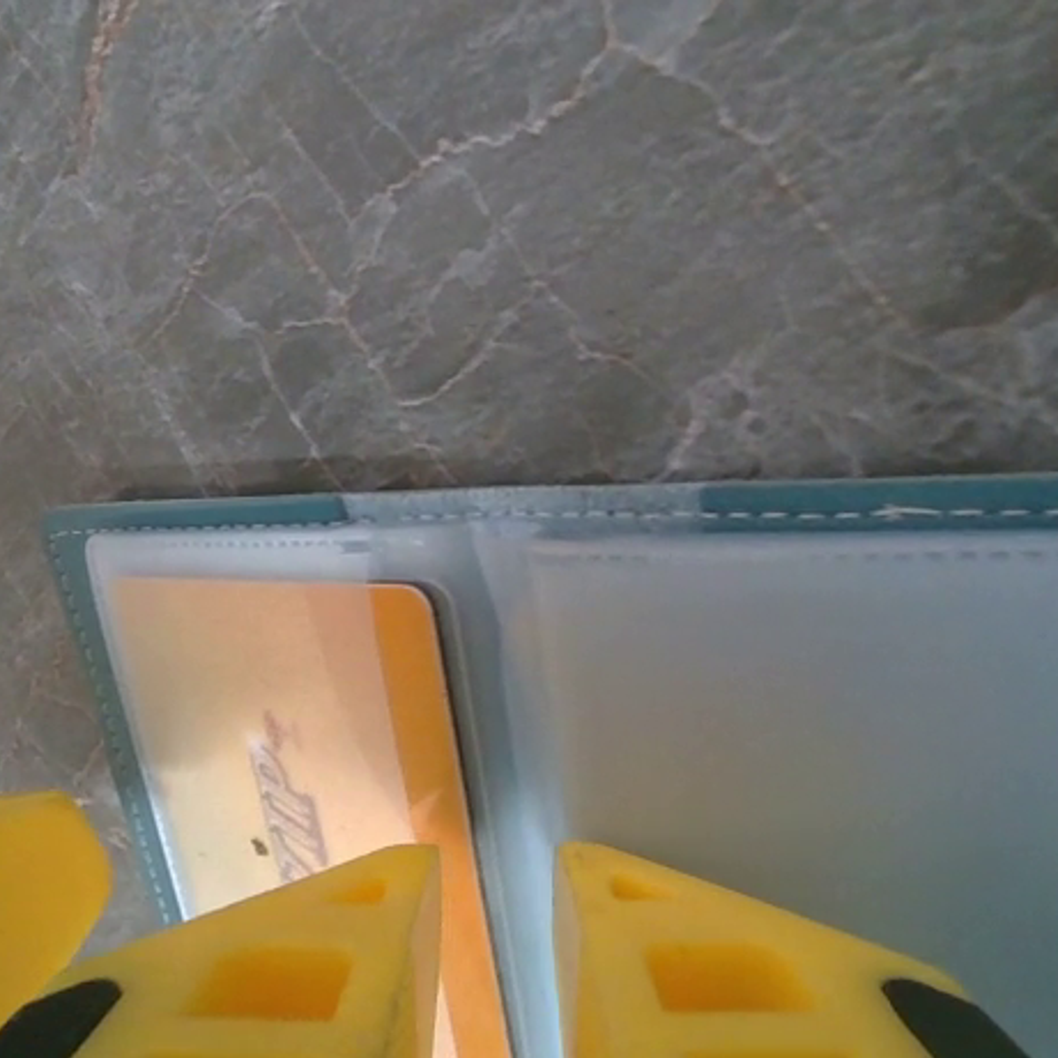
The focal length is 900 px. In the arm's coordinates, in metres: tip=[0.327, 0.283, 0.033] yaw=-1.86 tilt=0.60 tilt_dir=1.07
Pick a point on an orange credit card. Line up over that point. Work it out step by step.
Orange credit card: pixel (258, 693)
Where the gripper would land: (532, 847)
Error right in the image ≈ -0.041 m
Error up in the image ≈ 0.007 m
Image right, in the arm's axes = (cos(yaw), sin(yaw)) = (cos(-1.86), sin(-1.86)) = (-0.285, -0.958)
Image up, in the arm's axes = (-sin(yaw), cos(yaw)) = (0.958, -0.285)
Move = error right × image right + error up × image up = -0.041 × (-0.285, -0.958) + 0.007 × (0.958, -0.285) = (0.018, 0.037) m
Goal = tip + move = (0.327, 0.283) + (0.018, 0.037) = (0.345, 0.320) m
Length of the move = √(0.018² + 0.037²) = 0.041 m
Lined up to begin with (within 0.02 m)? 0.041 ≥ 0.02, so no
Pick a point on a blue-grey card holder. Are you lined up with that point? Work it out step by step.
Blue-grey card holder: pixel (946, 493)
Where the gripper would land: (532, 847)
Error right in the image ≈ 0.034 m
Error up in the image ≈ 0.044 m
Image right, in the arm's axes = (cos(yaw), sin(yaw)) = (cos(-1.86), sin(-1.86)) = (-0.285, -0.958)
Image up, in the arm's axes = (-sin(yaw), cos(yaw)) = (0.958, -0.285)
Move = error right × image right + error up × image up = 0.034 × (-0.285, -0.958) + 0.044 × (0.958, -0.285) = (0.032, -0.045) m
Goal = tip + move = (0.327, 0.283) + (0.032, -0.045) = (0.359, 0.238) m
Length of the move = √(0.032² + (-0.045)²) = 0.055 m
Lined up (within 0.02 m)? 0.055 ≥ 0.02, so no
